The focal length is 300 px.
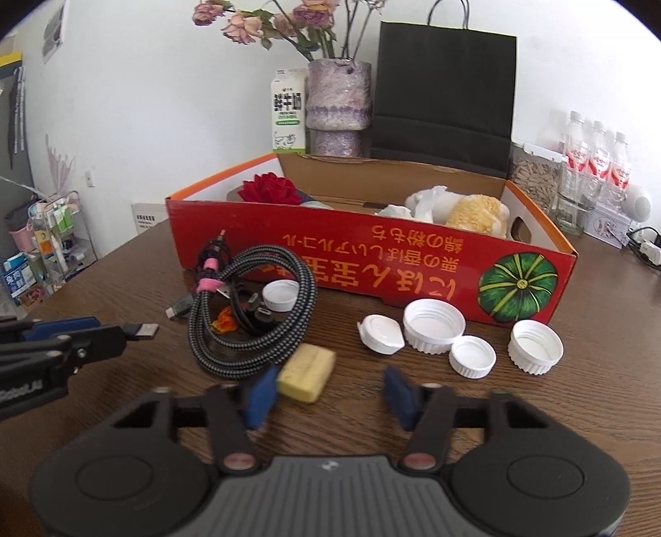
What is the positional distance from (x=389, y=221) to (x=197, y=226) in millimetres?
152

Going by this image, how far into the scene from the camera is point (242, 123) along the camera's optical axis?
0.692 m

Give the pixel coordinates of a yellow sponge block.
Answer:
[308,372]

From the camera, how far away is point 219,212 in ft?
0.702

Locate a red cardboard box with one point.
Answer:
(289, 244)

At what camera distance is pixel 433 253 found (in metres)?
0.187

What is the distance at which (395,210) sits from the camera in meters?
0.267

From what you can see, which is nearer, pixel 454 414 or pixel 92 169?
pixel 454 414

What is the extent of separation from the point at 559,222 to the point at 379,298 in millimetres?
421

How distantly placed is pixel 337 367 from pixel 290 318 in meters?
0.041

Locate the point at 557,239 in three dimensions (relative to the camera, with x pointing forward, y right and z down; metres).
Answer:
(0.184, 0.172, -0.045)

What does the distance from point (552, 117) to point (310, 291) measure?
638 mm

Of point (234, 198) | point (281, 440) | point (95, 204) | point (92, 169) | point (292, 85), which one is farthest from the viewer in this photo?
point (95, 204)

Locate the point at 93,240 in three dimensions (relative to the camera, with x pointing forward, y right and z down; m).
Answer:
(1.280, -1.291, -0.315)

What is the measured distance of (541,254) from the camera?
0.533 ft

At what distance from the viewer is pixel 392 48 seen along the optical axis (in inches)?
15.81

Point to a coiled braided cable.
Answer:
(252, 310)

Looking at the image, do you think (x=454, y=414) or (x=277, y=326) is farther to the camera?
(x=277, y=326)

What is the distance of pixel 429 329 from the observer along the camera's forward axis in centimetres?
19.0

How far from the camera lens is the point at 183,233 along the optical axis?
0.240 metres
